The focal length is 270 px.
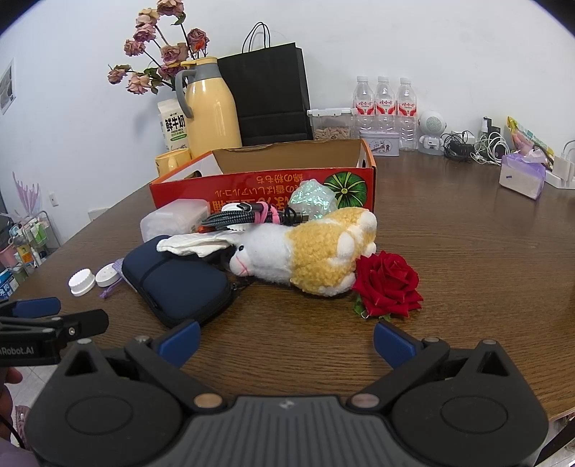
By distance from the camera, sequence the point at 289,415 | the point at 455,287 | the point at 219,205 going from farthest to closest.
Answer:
the point at 219,205, the point at 455,287, the point at 289,415

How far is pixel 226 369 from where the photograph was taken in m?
0.177

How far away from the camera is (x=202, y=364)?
18.2 cm

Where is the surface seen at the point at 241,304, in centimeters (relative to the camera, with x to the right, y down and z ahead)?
(-4.1, 4.0, 23.3)

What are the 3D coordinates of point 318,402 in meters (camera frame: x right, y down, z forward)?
(0.007, 0.033, 0.056)

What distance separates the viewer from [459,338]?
0.169 metres

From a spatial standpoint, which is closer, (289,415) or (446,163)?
(289,415)

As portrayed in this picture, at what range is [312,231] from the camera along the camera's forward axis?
0.688ft

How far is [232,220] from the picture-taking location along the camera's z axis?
0.259m

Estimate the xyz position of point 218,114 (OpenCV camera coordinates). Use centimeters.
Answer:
(-17.1, -35.5, 57.0)

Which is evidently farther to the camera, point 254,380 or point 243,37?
point 243,37

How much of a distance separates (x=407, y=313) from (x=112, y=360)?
187 millimetres

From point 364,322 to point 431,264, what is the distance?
0.110 m

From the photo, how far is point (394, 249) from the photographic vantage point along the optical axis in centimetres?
27.8

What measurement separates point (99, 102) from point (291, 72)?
898 mm

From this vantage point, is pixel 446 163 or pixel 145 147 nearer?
pixel 446 163

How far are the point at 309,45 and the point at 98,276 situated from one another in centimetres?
79.7

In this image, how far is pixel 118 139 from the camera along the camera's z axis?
35.61 inches

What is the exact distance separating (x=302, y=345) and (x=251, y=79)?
0.717 metres

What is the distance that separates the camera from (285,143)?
516 millimetres

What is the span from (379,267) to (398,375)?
0.476 feet

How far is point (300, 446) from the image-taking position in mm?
42

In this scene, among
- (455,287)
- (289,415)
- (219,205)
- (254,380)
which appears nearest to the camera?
(289,415)
